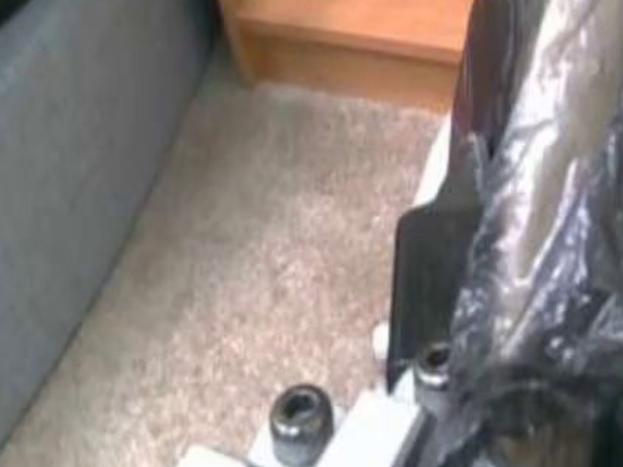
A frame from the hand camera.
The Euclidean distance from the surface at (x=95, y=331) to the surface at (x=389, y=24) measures 35.3 cm.
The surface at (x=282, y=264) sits 69.4 cm from the camera.
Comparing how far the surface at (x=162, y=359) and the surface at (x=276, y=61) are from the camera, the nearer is the surface at (x=162, y=359).
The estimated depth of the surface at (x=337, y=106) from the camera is 80.3 cm.
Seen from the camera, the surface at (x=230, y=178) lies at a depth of 77.8 cm.
